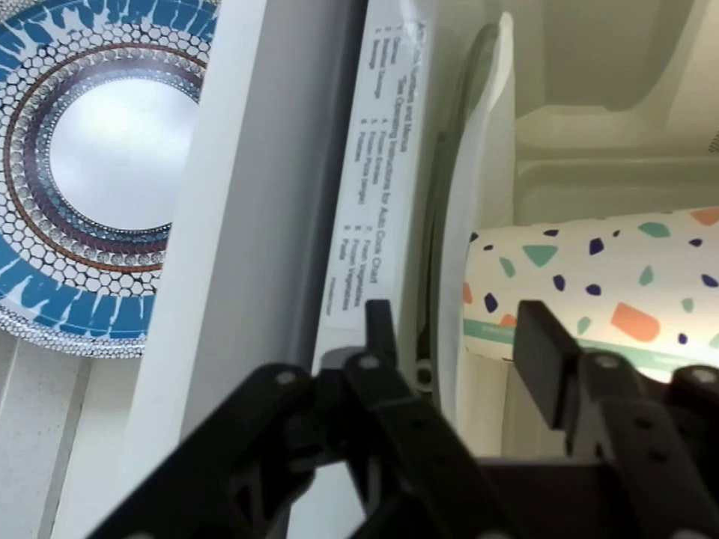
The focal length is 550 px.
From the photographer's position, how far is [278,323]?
8.23 inches

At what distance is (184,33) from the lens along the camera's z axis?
62.4 centimetres

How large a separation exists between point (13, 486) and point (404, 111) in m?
0.658

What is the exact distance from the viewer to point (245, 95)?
18.3 centimetres

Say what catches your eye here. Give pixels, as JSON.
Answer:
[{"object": "cup", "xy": [626, 280]}, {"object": "white plate", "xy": [486, 150]}]

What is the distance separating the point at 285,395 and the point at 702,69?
367mm

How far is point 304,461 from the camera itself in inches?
4.63

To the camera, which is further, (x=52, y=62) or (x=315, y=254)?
(x=52, y=62)

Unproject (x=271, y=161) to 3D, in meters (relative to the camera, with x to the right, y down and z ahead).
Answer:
(-0.032, -0.039, 0.199)

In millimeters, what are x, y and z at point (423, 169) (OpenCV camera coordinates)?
(25, -39, 215)

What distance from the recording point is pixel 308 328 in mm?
225

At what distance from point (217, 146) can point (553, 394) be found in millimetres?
127

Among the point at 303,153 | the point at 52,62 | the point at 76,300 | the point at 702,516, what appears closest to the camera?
the point at 702,516

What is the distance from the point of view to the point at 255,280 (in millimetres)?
191

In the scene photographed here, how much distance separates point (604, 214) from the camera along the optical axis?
46.3cm

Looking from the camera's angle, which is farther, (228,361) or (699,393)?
(228,361)

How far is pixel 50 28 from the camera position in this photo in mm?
601

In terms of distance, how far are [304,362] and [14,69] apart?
22.12 inches
